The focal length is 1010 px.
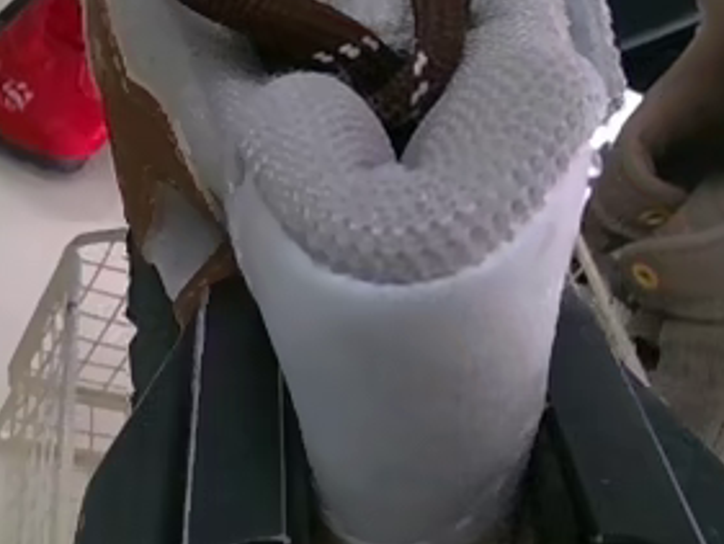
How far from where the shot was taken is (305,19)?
6.7 cm

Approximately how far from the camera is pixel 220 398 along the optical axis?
6.7 cm

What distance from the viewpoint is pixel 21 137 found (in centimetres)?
45.5

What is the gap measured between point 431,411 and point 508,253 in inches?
0.44

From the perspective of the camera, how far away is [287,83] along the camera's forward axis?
0.065 m

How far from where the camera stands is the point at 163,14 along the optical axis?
0.071m

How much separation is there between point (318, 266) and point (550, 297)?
15 millimetres

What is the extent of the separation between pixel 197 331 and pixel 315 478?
15 mm

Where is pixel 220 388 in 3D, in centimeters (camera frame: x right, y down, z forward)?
(-1.0, 0.8, 6.8)

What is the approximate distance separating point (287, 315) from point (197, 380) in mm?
11

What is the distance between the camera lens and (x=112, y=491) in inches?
2.44

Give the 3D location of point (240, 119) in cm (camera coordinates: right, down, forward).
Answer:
(-0.8, -1.0, 6.4)

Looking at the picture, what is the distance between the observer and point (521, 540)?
7.1 centimetres

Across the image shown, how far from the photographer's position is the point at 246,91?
0.215 ft

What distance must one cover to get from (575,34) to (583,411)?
0.025 m

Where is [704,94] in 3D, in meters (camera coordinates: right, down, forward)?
(0.092, -0.048, 0.281)

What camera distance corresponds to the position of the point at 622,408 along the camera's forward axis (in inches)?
2.75
